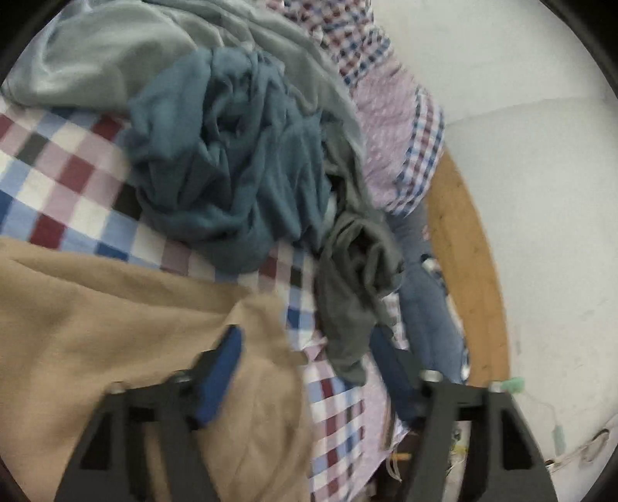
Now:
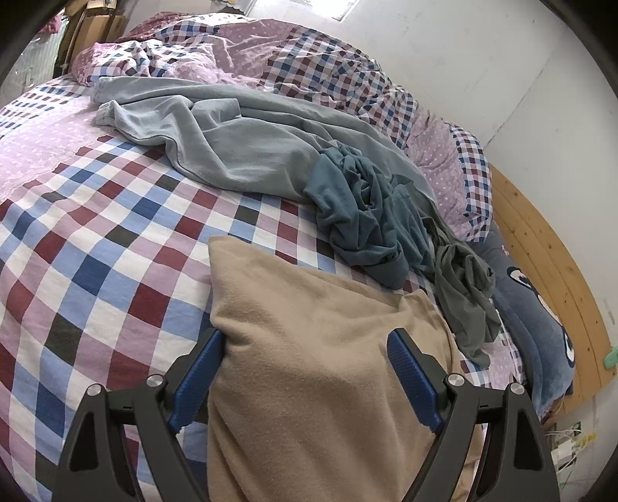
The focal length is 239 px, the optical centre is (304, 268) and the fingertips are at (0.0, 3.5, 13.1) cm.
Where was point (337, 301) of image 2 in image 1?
[84, 330]
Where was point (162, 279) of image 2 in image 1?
out of view
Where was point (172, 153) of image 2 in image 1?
out of view
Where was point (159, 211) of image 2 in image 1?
out of view
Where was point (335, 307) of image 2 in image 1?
[76, 345]
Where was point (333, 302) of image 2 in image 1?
[76, 332]
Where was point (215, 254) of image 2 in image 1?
out of view
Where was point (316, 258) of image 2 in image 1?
[105, 220]
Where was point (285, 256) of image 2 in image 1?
[46, 221]
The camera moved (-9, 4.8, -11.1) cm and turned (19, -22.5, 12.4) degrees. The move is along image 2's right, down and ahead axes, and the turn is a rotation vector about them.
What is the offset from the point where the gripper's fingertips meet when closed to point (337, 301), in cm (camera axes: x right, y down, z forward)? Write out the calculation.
In image 1: (84, 330)
Lens distortion: too large to triangulate
Depth by eye ≈ 19.4 cm
Right of the camera = (x - centre x) · depth / focal length = (337 - 304) · 19.4 / 239 = 2.7 cm
Down from the camera = (y - centre y) · depth / focal length = (301 - 268) · 19.4 / 239 = 2.7 cm
From the fingertips = (right, down, depth) - fingertips = (2.7, 2.7, 19.4) - (0.0, 3.5, 13.1) = (2.7, -0.8, 6.3) cm
If I closed now, would that point be between the fingertips? no
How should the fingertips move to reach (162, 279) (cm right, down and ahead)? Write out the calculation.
In image 1: out of view, so can't triangulate
Depth by eye ≈ 14.5 cm
Right of the camera ≈ -9.8 cm
Down from the camera ≈ 0.8 cm
From the fingertips = (right, down, depth) - fingertips = (-9.8, 0.8, 14.5) - (0.0, 3.5, 13.1) = (-9.8, -2.7, 1.4) cm
If I closed now, would that point be between the fingertips? no
